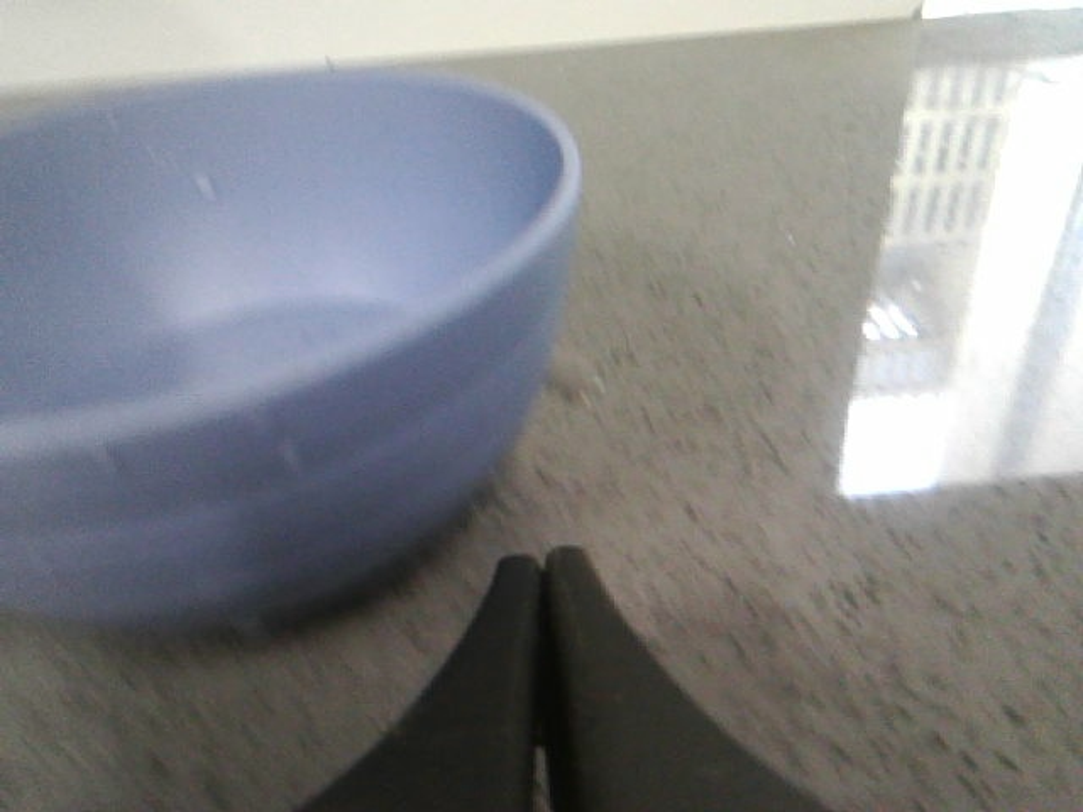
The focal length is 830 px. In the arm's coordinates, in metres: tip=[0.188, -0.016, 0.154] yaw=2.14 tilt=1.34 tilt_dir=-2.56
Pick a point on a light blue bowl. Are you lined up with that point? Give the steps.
Light blue bowl: at (283, 286)
Going straight down, the gripper lands at: (570, 766)
Gap right in the picture ≈ -0.074 m
Gap up in the picture ≈ 0.133 m
Picture right, in the arm's axes = (cos(yaw), sin(yaw)) = (cos(2.14), sin(2.14)) = (-0.539, 0.842)
Picture up, in the arm's axes = (-sin(yaw), cos(yaw)) = (-0.842, -0.539)
Move = gap right × picture right + gap up × picture up = -0.074 × (-0.539, 0.842) + 0.133 × (-0.842, -0.539) = (-0.072, -0.134) m
Target = tip + move = (0.188, -0.016) + (-0.072, -0.134) = (0.116, -0.150) m
Length of the move = √((-0.072)² + (-0.134)²) = 0.152 m
Lined up (within 0.02 m)? 0.152 ≥ 0.02, so no
